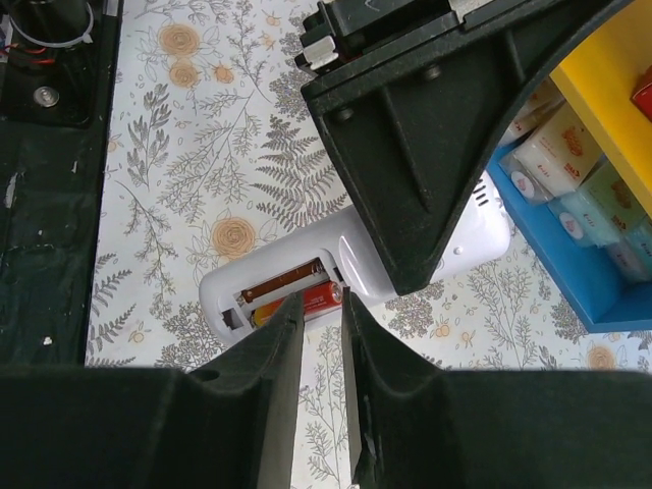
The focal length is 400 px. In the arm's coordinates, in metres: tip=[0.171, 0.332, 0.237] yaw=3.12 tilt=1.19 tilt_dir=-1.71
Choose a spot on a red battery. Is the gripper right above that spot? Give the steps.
Red battery: at (322, 297)
Spot straight below the gripper: (311, 307)
Gap right in the picture ≈ 0.004 m
Gap up in the picture ≈ 0.004 m
Picture right, in the arm's axes = (cos(yaw), sin(yaw)) = (cos(3.12), sin(3.12)) = (-1.000, 0.022)
Picture up, in the arm's axes = (-sin(yaw), cos(yaw)) = (-0.022, -1.000)
Move = gap right × picture right + gap up × picture up = 0.004 × (-1.000, 0.022) + 0.004 × (-0.022, -1.000) = (-0.004, -0.004) m
Goal = tip + move = (0.171, 0.332) + (-0.004, -0.004) = (0.167, 0.328) m
Length of the move = √((-0.004)² + (-0.004)²) = 0.006 m
Lined up (within 0.02 m)? 0.006 < 0.02, so yes
